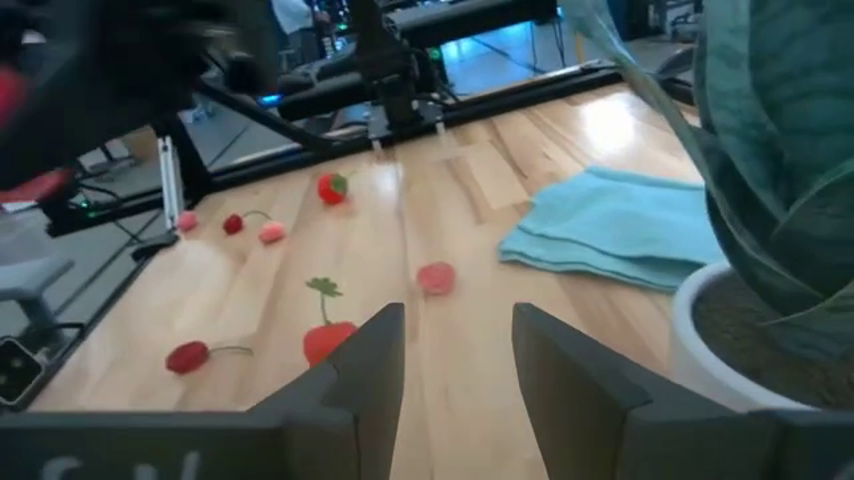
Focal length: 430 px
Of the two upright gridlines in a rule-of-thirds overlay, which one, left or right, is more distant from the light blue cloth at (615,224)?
Left.
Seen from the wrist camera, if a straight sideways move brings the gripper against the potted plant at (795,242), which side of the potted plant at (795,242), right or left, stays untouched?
Right.
